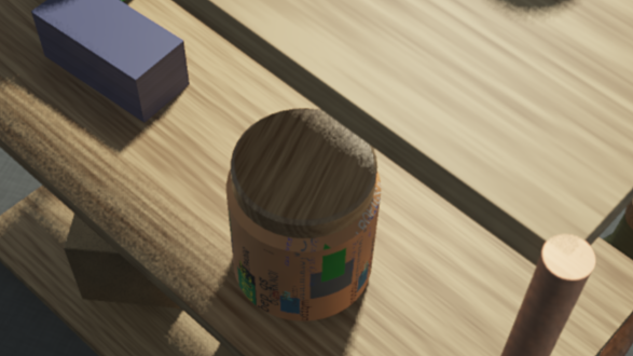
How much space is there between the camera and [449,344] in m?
0.51

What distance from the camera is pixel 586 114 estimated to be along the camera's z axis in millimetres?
280

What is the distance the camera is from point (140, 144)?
58.9 cm

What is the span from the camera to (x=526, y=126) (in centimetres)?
27.7

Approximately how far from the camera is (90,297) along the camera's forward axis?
2.636ft

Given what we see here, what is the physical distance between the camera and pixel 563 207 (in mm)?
260

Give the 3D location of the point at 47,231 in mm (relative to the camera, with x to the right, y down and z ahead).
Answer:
(-234, 47, 848)

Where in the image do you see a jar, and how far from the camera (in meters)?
(302, 214), 0.445 meters

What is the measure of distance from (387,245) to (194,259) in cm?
10.9

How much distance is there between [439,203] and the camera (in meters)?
0.57

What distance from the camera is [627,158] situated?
271mm

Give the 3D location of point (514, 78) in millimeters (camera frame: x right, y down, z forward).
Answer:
(59, -30, 288)

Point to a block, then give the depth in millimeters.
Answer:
(112, 48), 581 millimeters
